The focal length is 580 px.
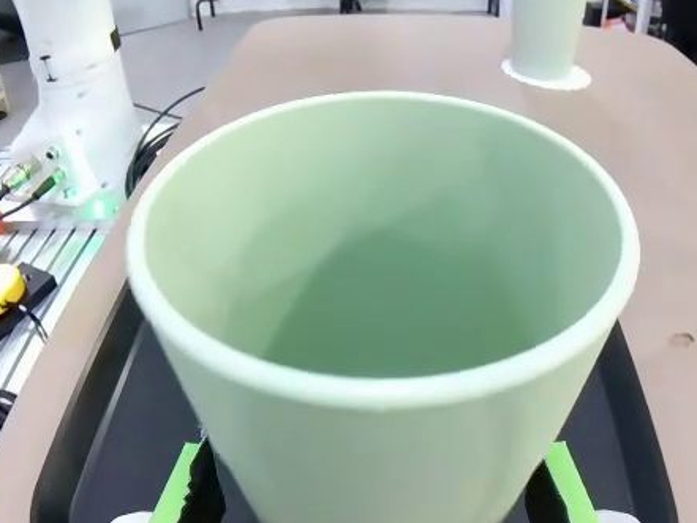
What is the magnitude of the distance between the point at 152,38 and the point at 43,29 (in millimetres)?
3130

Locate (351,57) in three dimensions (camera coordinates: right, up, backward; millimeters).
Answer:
(4, 232, -628)

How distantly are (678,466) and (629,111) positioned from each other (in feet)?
1.113

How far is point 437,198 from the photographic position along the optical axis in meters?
0.120

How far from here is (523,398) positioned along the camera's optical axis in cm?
6.2

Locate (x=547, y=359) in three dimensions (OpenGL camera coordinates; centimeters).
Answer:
(2.2, -1.1, -6.0)

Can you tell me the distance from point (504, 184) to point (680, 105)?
1.440 feet

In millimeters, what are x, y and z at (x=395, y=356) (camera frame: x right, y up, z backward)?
(12, -24, -147)

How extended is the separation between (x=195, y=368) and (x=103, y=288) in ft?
0.976

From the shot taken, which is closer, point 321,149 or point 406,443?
point 406,443

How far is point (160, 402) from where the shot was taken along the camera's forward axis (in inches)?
10.39

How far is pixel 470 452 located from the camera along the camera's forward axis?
0.220 ft

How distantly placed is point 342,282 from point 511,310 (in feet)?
0.128

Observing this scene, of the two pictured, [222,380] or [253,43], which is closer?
[222,380]

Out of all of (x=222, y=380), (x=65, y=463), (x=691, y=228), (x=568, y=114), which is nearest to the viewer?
(x=222, y=380)

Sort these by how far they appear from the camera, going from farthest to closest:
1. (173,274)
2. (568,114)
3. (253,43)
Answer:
(253,43) > (568,114) > (173,274)

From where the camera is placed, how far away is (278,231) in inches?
4.71

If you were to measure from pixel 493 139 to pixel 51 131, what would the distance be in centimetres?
61.7

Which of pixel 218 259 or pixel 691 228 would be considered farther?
pixel 691 228

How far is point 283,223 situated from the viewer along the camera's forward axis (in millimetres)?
119

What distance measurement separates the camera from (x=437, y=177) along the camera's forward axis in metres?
0.117

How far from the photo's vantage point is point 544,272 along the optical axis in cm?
10.4

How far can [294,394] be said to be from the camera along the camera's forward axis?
60 mm
